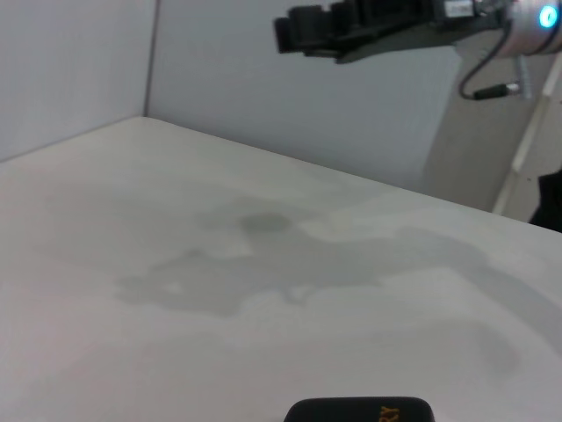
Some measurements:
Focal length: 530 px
> Which has the larger depth value, pixel (506,105) or pixel (212,319)? Answer in a sentence.
Ranking pixel (506,105) and pixel (212,319) by depth, the farther comes out as pixel (506,105).
> Given pixel (206,214) and pixel (497,376), return the one closer to the camera. Answer in a sentence.
Of pixel (206,214) and pixel (497,376), the lower depth value goes to pixel (497,376).
> From the camera, how far is pixel (405,122)? Report lengths in cm. A rough figure will do. Answer in a sentence.
Pixel (405,122) is at a depth of 69 centimetres.
> At what distance from the camera does pixel (288,168) appear? Report lengths in cm. A rough figure will do. Answer in a sentence.
From the lens, pixel (288,168) is about 67 centimetres away.
> Q: distance between pixel (212,319) and pixel (497,376)? Report lengths in cm. A rough figure will do. Answer in a sentence.
The real-world distance between pixel (212,319) and pixel (497,376) is approximately 20 centimetres.
> Need depth of pixel (32,156) from the camera. Report lengths in cm. A rough figure will do. Answer in a sentence.
The range from the camera to pixel (32,156) is 55 centimetres.
> What's the straight distance from pixel (405,122) over to pixel (206,214)? Report lengths in cm. A rough figure will do. Answer in a sentence.
The direct distance between pixel (405,122) and pixel (206,214) works out to 32 centimetres.
